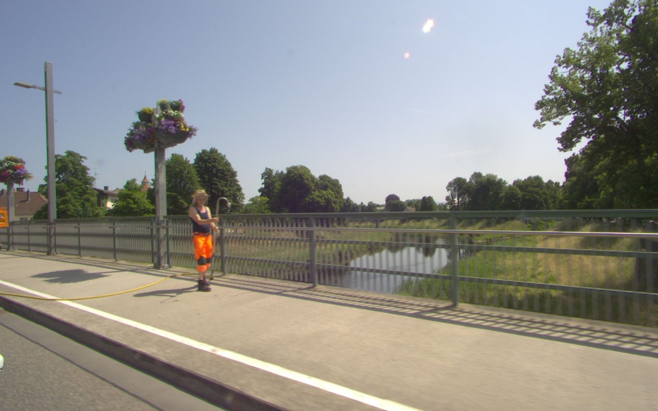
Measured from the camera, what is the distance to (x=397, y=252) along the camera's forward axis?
5.53 metres

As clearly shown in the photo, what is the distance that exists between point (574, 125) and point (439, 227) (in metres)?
31.3

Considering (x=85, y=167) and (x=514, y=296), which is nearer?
(x=514, y=296)

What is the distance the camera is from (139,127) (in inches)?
369

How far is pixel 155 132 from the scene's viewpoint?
894cm

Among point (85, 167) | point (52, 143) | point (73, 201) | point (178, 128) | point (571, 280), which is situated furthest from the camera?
point (85, 167)

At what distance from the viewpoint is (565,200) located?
78.3 metres

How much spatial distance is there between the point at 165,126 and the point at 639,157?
34.6 metres

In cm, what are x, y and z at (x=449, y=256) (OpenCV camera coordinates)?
(169, 68, 507)

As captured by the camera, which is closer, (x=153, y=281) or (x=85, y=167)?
(x=153, y=281)

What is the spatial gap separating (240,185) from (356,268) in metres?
74.3

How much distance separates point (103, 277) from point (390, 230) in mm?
6580

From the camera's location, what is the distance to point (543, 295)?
1177 inches

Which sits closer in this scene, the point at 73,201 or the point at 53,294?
the point at 53,294

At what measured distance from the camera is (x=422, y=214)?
5310 millimetres

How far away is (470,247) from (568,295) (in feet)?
105

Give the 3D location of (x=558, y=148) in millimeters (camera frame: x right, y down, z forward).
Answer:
(21346, -5051, 34043)

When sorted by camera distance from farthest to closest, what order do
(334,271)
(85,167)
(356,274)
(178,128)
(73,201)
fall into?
(85,167) > (73,201) > (178,128) > (334,271) > (356,274)

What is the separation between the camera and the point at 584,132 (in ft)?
99.8

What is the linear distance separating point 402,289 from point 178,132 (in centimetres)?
2522

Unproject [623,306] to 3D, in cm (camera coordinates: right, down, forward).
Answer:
(1936, 641, 2388)

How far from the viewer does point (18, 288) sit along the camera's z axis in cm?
690

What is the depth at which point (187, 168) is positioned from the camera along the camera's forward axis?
219 ft
